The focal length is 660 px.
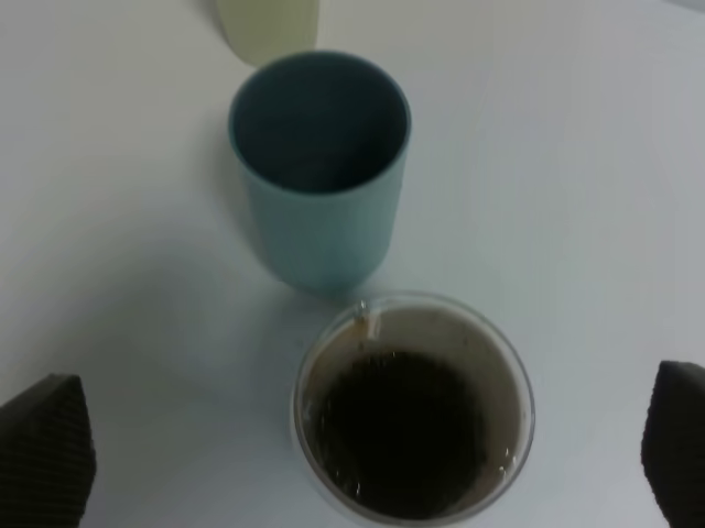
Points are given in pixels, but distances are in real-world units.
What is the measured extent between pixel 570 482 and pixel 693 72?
0.281 meters

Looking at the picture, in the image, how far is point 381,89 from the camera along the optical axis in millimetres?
274

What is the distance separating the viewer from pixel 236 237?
0.353m

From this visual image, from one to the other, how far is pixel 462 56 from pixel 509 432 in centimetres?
28.1

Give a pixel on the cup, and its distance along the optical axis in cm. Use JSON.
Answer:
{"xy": [414, 407], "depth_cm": 25.2}

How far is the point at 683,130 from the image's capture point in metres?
0.400

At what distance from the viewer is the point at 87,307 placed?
33.0 cm

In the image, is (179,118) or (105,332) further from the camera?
(179,118)

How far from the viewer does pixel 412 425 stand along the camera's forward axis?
0.814 feet

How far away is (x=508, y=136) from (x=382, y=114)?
0.455 feet

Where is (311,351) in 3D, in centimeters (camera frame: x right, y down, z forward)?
(-1.3, 2.8, 22.5)

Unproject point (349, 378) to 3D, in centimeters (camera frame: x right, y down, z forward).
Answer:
(0.0, 4.3, 25.8)

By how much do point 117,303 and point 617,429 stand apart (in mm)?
246

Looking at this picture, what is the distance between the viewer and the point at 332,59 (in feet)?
0.917

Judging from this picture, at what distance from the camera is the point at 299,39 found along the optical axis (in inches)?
15.68

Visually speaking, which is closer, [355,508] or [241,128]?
[355,508]

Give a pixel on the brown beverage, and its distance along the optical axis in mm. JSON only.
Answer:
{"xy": [402, 428], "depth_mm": 248}

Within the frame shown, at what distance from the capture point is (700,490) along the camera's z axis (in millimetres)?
104

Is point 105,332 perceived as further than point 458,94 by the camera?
No
